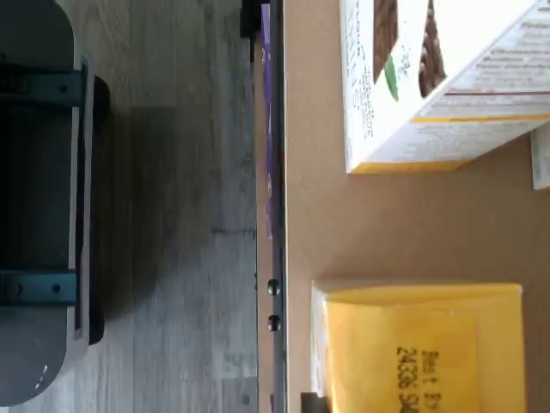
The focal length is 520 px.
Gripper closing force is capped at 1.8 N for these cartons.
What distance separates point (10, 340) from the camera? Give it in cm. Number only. 61.1
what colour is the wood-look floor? The floor is grey.
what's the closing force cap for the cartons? The cap is 1.8 N.
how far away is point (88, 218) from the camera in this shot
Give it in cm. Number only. 70.2
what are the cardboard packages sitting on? They're sitting on a brown board surface.
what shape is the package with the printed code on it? rectangular box
